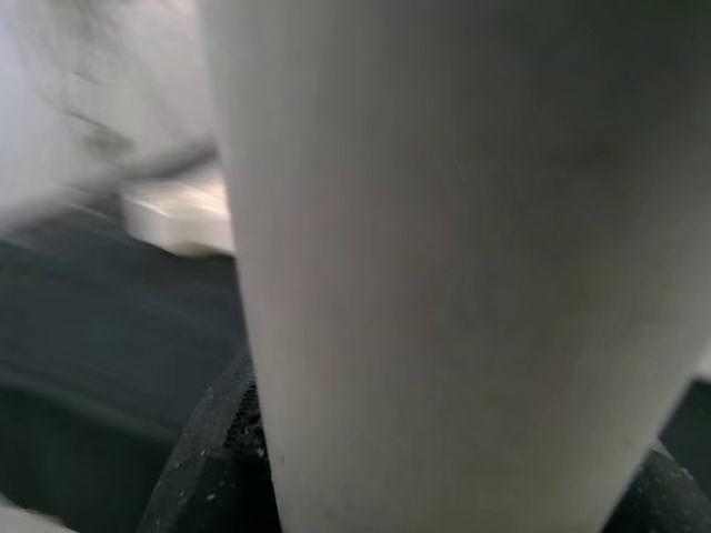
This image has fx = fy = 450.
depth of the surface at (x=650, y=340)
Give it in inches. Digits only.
2.1
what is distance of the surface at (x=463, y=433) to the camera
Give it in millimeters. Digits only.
56
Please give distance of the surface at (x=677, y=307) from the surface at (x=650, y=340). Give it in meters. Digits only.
0.005
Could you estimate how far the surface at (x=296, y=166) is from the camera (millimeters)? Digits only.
51
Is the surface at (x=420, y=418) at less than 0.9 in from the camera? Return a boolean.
false
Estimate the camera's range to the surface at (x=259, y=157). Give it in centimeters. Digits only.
5.3
